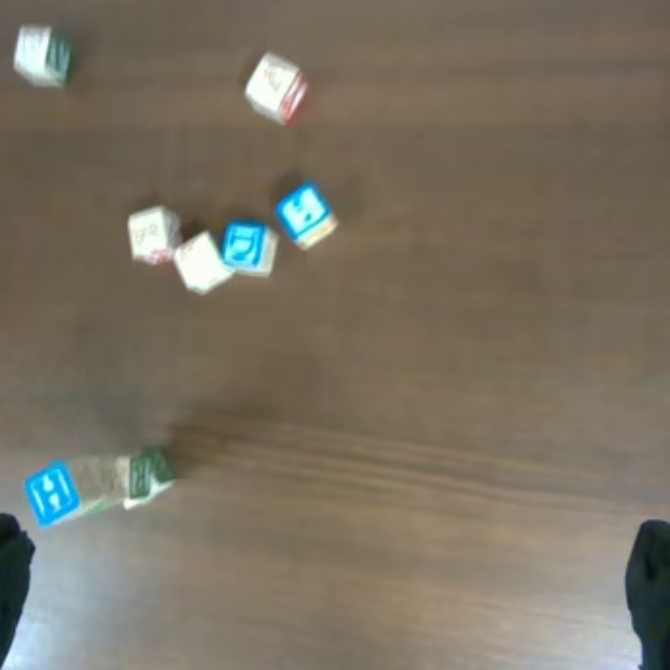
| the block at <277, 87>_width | 4 cm |
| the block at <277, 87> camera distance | 47 cm |
